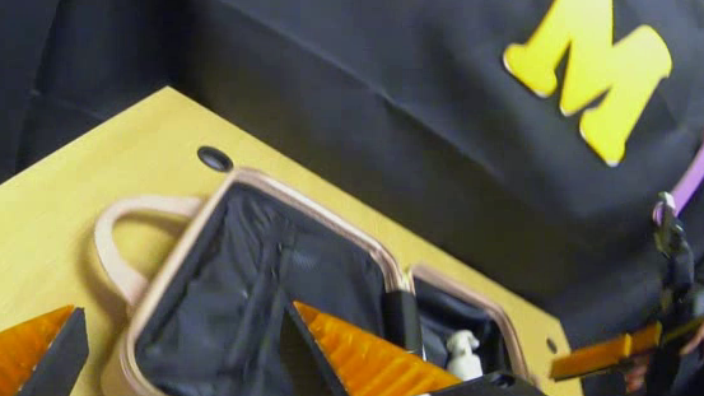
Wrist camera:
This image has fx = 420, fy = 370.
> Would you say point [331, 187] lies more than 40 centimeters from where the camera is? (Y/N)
Y
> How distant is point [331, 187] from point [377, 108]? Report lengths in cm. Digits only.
15.9
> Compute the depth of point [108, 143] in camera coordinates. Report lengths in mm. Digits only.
344
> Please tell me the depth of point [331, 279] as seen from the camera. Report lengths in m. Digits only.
0.365
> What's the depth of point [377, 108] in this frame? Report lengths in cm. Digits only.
59.7
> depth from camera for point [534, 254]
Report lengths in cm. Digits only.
76.7
